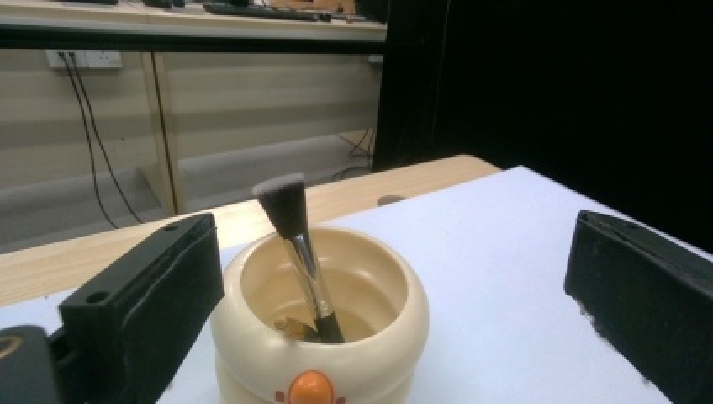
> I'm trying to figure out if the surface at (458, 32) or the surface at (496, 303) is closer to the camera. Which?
the surface at (496, 303)
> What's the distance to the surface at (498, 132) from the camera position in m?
about 1.22 meters
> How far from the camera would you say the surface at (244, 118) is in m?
about 1.46 meters
